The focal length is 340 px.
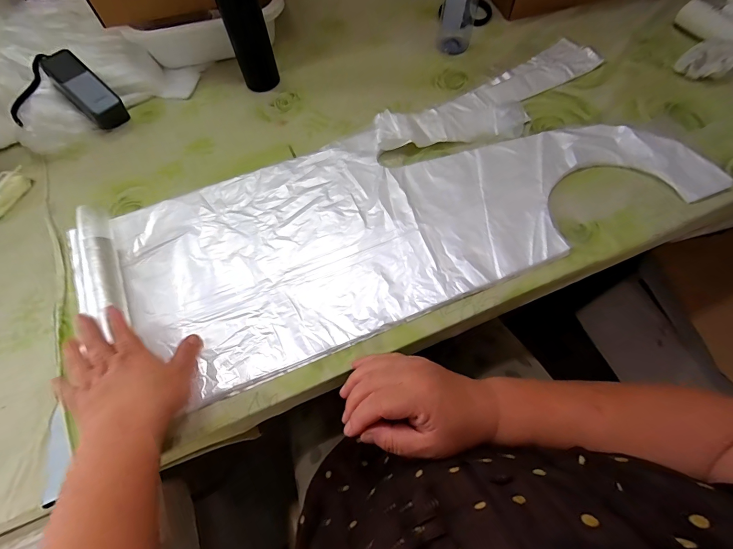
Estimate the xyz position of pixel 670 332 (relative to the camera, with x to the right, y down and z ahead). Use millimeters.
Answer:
(660, 124, 786)

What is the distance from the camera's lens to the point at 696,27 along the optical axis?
55.4 centimetres

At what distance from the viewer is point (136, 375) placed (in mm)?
330

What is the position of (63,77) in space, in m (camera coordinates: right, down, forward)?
(-0.495, -0.323, 0.527)

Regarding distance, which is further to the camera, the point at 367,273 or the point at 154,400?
the point at 367,273

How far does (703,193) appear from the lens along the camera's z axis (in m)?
0.483

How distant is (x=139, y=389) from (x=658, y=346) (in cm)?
103.0

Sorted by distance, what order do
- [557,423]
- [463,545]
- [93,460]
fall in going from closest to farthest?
[463,545], [93,460], [557,423]

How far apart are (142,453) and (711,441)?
0.450m

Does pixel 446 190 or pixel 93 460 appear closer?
pixel 93 460

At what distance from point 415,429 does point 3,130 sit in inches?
30.14

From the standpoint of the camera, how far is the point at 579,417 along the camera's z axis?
310 mm

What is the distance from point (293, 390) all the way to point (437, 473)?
180 mm

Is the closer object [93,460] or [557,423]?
[93,460]

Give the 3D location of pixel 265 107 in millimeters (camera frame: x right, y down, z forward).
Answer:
(-179, -295, 588)

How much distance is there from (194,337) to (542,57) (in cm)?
70.0

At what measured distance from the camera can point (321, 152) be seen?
1.735 feet

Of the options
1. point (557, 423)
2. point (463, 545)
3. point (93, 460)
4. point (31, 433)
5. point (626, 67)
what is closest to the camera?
point (463, 545)

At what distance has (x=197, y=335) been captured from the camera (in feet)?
1.357

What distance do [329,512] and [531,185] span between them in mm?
483

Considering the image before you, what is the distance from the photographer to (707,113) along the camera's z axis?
1.718 feet

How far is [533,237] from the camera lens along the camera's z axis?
0.456 meters

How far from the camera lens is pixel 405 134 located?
51.7cm
